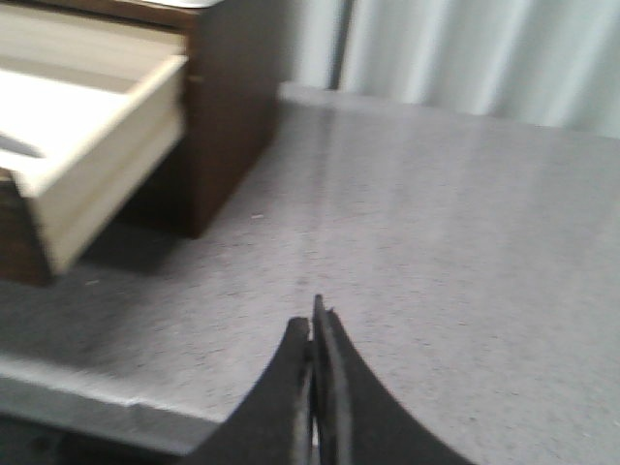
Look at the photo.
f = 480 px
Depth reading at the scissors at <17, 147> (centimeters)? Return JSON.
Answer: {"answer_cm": 35.3}
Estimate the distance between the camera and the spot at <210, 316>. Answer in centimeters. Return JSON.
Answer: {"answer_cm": 38.8}
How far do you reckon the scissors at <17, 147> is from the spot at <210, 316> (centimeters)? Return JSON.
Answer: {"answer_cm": 19.1}
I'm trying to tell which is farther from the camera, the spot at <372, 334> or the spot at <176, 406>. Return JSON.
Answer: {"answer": "spot at <372, 334>"}
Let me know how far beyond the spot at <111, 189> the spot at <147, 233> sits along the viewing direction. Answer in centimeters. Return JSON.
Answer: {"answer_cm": 14.5}
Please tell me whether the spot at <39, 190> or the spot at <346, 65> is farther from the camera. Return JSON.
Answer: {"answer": "spot at <346, 65>"}
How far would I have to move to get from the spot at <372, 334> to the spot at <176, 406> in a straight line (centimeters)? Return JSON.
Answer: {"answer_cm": 15.9}
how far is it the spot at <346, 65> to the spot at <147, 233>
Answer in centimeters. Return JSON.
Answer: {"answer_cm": 48.7}
